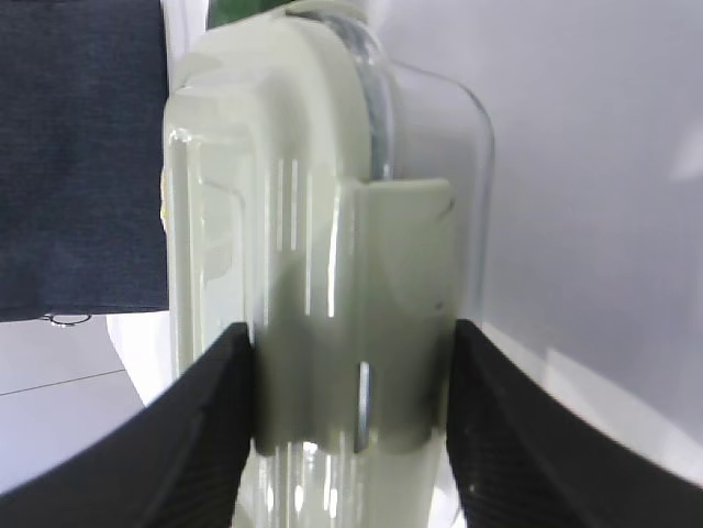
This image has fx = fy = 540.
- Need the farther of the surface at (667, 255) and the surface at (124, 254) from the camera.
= surface at (124, 254)
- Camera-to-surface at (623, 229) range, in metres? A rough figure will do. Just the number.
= 0.10
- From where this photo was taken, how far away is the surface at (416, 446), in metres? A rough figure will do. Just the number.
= 0.09
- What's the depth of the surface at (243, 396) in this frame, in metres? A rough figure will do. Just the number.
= 0.10
